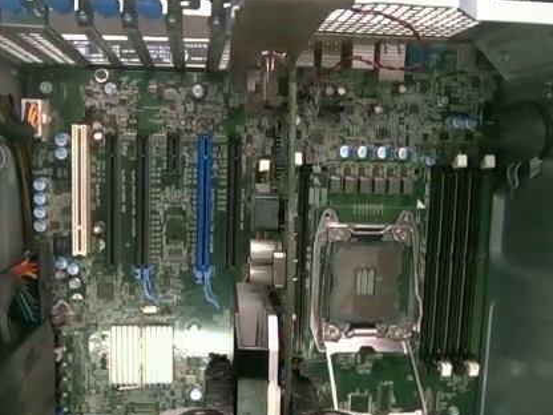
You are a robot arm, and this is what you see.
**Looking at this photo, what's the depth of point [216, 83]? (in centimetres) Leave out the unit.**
35.2

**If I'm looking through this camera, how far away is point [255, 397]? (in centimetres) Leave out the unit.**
12.7

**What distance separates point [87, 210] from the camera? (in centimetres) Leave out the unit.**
33.6

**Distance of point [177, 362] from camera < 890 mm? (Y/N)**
Y

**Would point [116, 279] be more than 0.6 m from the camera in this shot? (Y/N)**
N

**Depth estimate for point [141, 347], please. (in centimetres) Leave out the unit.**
35.5

